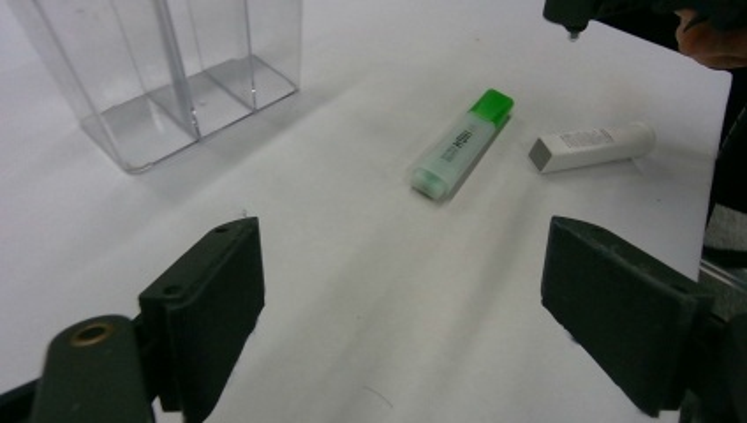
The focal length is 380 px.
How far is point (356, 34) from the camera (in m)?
0.334
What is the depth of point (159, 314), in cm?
6.3
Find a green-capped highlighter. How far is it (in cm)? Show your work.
Location: (443, 166)
Edges: (448, 132), (479, 156)
Size in the image = sqrt((479 - 448)**2 + (156 - 132)**2) = 39 px
Real size ~ 2.5 cm
Depth = focal length * real size / size in the image = 380 * 2.5 / 39 = 24.4 cm
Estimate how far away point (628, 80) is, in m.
0.358
